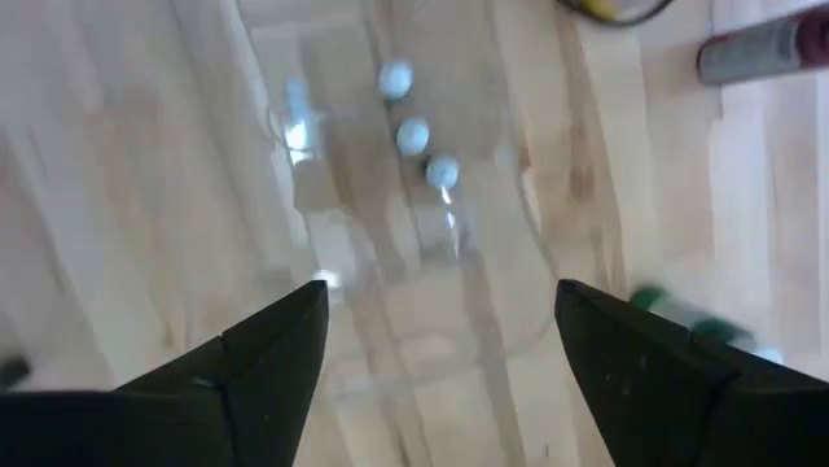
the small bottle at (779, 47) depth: 9.1 inches
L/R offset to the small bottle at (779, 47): 7.6 inches to the right
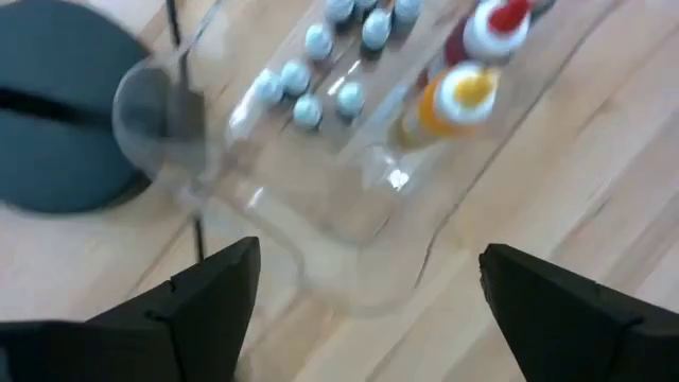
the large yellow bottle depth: 6.5 inches
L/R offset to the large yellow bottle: 1.7 inches to the right
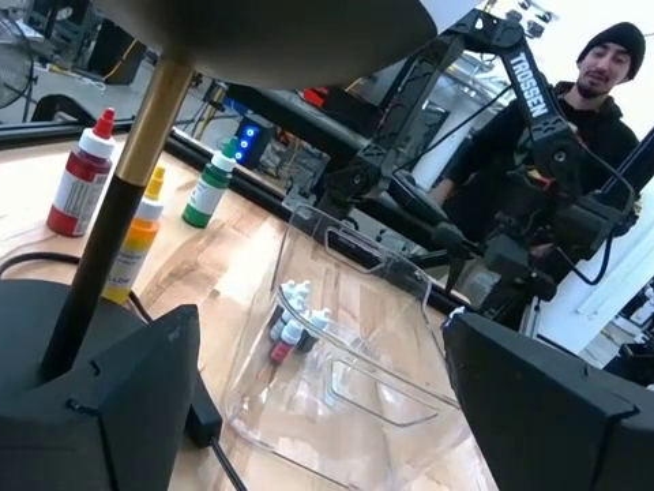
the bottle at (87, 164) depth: 15.3 inches
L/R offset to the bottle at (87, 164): 7.4 inches to the left
